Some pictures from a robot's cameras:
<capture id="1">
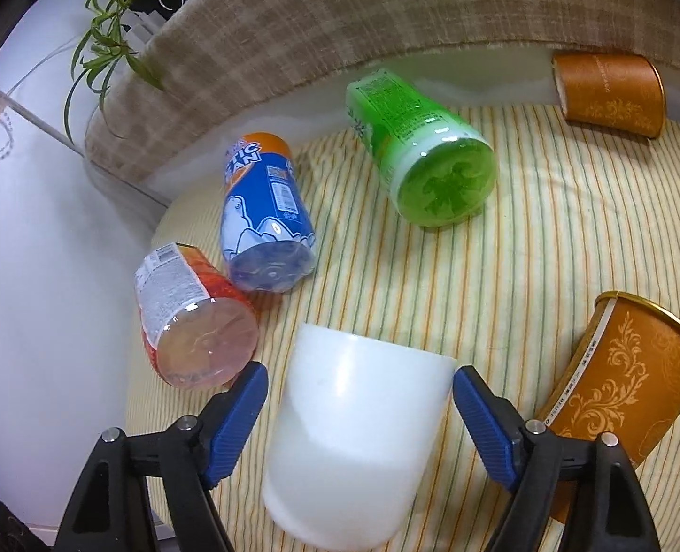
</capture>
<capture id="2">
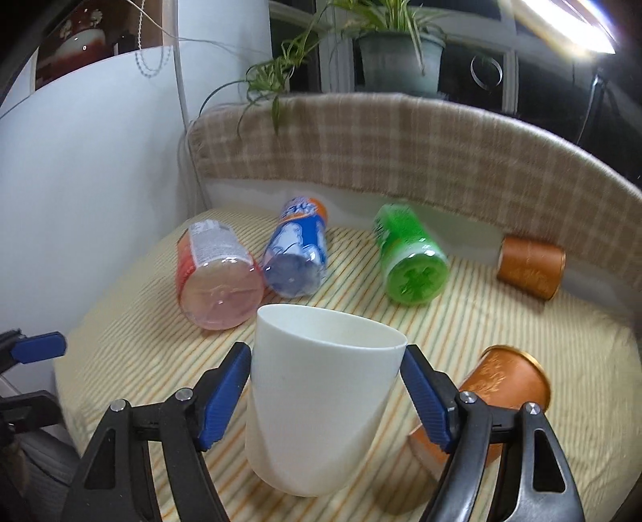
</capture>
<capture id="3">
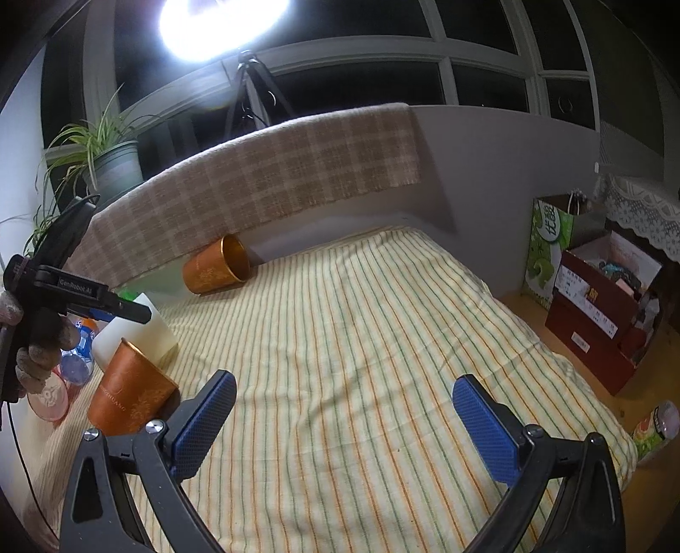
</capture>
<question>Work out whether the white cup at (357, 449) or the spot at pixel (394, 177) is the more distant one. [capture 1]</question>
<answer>spot at pixel (394, 177)</answer>
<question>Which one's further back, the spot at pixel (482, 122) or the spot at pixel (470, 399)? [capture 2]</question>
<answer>spot at pixel (482, 122)</answer>
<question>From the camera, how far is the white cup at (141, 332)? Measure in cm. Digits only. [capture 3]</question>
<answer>21.2</answer>
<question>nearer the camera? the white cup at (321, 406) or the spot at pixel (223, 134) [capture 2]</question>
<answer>white cup at (321, 406)</answer>
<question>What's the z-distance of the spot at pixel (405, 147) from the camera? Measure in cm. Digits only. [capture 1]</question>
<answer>12.9</answer>
